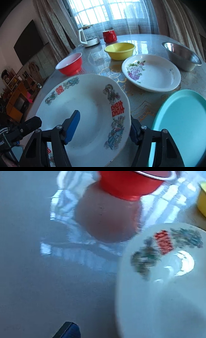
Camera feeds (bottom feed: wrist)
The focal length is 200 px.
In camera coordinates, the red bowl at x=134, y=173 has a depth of 19.9 cm.
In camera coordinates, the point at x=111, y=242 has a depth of 19.0 cm.
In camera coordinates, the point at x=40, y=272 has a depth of 14.4 cm.
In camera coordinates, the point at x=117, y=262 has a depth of 17.5 cm.
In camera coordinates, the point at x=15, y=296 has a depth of 12.6 cm.
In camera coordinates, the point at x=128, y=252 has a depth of 13.0 cm.
